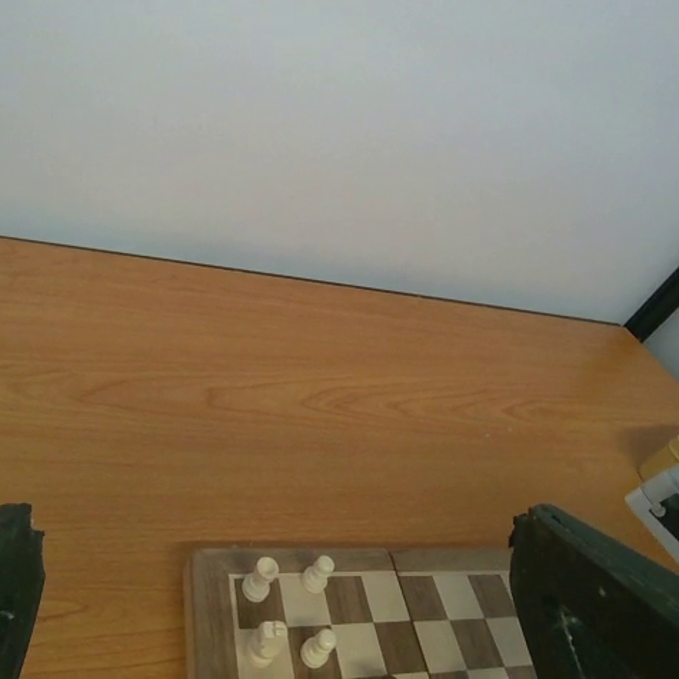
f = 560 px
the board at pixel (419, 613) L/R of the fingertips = right
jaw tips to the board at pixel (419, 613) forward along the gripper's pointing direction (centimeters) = 18.9
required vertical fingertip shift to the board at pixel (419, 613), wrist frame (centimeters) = 25.1 down
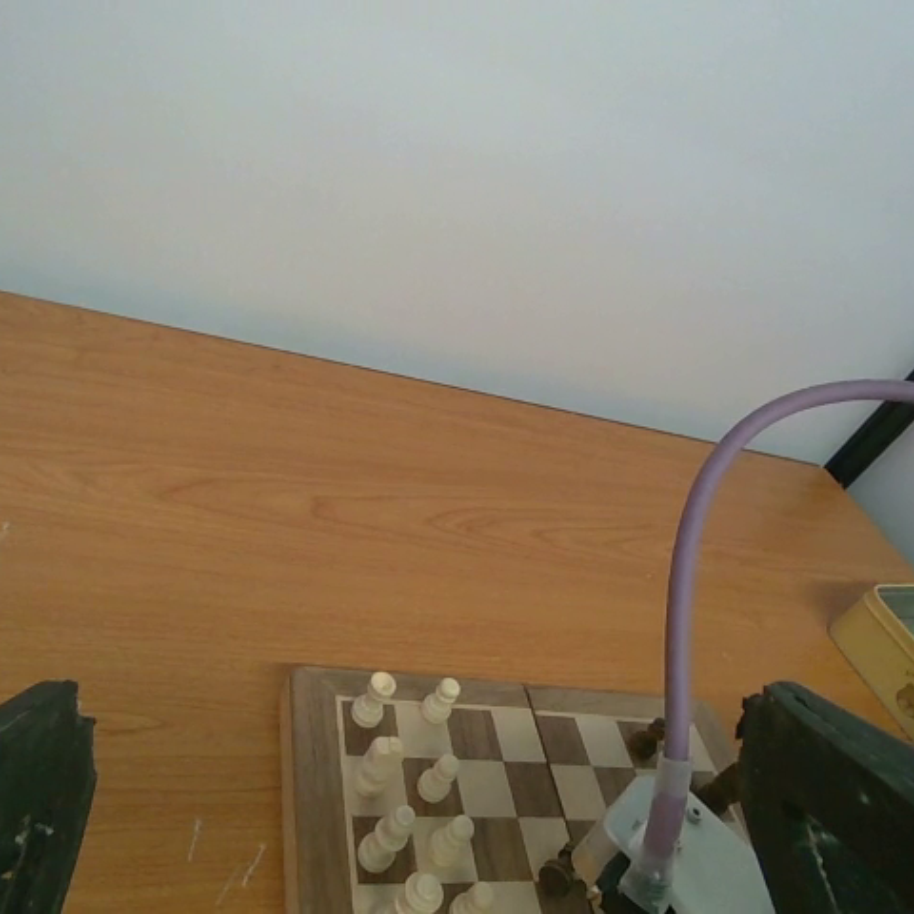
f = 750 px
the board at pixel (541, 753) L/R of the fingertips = right
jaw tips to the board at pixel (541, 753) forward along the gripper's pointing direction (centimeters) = 23.9
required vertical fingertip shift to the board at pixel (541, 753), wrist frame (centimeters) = 25.3 down
